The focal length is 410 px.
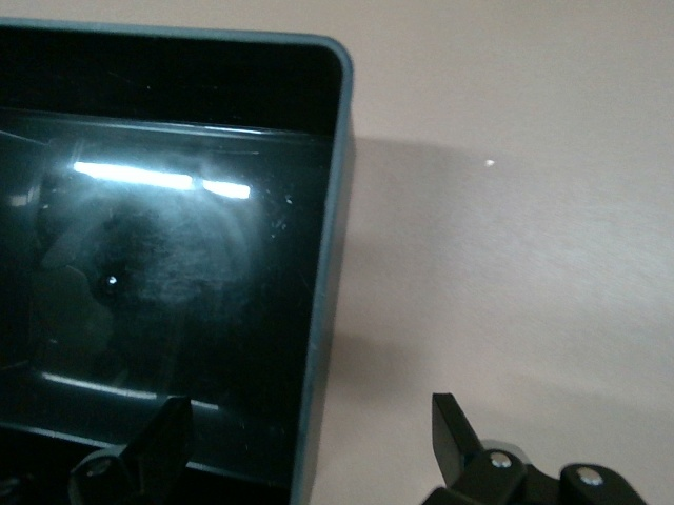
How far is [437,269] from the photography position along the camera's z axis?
0.798ft

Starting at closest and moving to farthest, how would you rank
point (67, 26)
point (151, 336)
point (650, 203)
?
point (67, 26) < point (650, 203) < point (151, 336)

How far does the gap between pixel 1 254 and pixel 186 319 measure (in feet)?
0.478

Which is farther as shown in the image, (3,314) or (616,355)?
(3,314)

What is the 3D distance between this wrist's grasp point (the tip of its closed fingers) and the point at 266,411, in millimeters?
109

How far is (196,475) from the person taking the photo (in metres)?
0.259

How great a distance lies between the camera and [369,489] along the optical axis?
0.825 feet

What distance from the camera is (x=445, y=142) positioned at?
24.1 cm

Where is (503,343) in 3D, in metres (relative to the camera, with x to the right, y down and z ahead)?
(0.096, 0.053, 0.238)

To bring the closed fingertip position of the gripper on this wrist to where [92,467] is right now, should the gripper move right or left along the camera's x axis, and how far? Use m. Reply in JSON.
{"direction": "left", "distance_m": 0.052}

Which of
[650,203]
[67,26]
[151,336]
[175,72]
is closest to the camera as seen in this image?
[67,26]

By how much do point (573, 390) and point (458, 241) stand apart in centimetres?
10.8

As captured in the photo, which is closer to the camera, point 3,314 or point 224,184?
point 224,184

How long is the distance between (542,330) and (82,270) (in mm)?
298

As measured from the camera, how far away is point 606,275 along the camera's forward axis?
0.229 metres

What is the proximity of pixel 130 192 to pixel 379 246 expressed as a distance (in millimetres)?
168

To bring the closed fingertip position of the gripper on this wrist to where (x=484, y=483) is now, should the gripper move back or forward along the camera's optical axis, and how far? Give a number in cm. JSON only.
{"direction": "back", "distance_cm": 6.9}

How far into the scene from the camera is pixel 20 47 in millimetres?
172

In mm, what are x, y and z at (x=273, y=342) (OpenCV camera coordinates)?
(-42, 56, 257)

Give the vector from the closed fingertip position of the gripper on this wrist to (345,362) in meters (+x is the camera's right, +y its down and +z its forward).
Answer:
(0.015, 0.007, 0.088)

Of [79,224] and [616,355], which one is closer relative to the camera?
[616,355]

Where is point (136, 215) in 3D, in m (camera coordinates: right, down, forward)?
(-0.134, -0.026, 0.268)

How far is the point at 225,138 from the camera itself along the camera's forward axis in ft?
0.845

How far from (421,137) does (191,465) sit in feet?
0.838

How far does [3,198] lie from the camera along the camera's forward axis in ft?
0.926

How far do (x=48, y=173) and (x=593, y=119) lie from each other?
1.139ft

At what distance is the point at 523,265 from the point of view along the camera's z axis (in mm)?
236
